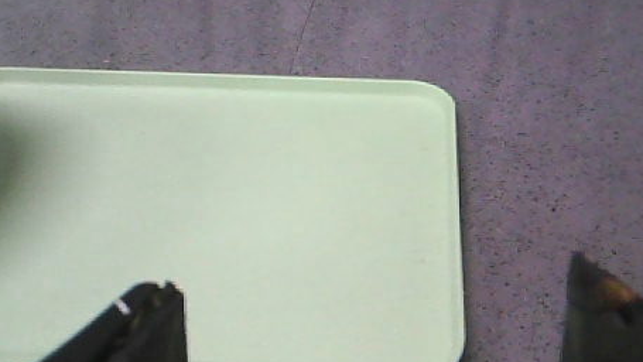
Determine how far the end effector tips are from the tray at pixel (293, 201). Answer in a sentence.
Right now, the tray at pixel (293, 201) is 31 cm from the gripper tips.
